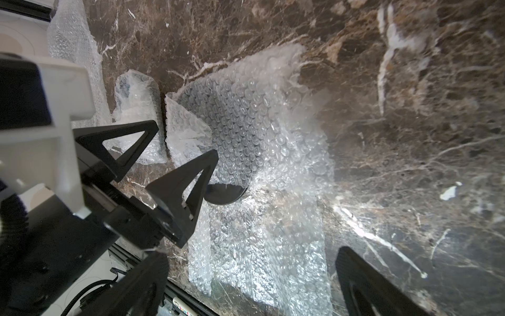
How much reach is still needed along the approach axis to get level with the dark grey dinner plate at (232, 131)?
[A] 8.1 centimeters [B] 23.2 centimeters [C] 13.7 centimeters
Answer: C
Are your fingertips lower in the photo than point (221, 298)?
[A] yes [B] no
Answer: B
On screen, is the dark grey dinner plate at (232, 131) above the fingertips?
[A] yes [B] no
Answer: A
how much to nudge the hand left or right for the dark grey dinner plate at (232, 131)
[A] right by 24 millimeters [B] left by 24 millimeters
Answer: B
